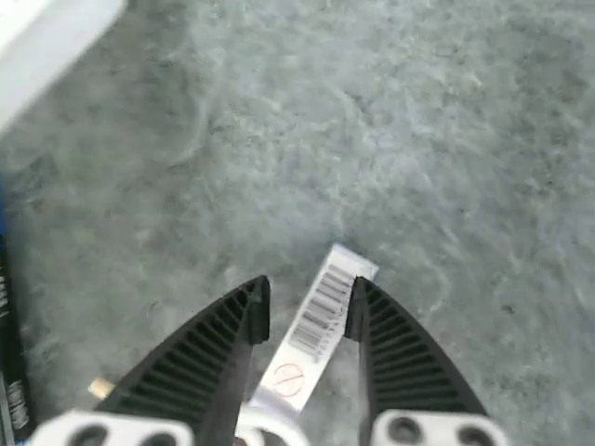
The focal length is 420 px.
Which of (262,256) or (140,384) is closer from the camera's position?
(140,384)

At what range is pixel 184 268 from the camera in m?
0.147

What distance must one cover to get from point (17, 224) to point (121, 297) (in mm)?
47

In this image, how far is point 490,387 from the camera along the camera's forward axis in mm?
139

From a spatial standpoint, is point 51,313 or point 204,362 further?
point 51,313

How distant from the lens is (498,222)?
0.460ft

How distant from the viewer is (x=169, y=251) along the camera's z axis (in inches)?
5.80

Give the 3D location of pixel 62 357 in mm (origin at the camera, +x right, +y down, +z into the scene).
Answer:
(-86, 47, 149)

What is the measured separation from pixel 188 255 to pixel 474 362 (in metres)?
0.104

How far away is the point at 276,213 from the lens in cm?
14.5

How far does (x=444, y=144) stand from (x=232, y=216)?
0.251 feet

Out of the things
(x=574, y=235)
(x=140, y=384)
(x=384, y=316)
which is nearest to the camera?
(x=140, y=384)

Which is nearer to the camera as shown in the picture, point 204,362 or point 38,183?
point 204,362

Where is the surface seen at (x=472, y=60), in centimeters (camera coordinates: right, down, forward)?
(5.6, -5.5, 14.3)

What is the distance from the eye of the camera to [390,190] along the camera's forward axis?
14.3cm

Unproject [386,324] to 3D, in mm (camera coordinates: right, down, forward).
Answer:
(20, 26, 106)

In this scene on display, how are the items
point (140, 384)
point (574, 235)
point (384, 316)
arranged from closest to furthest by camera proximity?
1. point (140, 384)
2. point (384, 316)
3. point (574, 235)

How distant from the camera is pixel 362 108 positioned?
0.144 m

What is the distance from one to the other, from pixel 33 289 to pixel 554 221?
0.182 m

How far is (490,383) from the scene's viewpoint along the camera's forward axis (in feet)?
0.458

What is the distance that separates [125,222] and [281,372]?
0.075 metres

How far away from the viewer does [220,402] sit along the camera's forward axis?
9.2 centimetres

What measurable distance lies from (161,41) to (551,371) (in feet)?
0.574
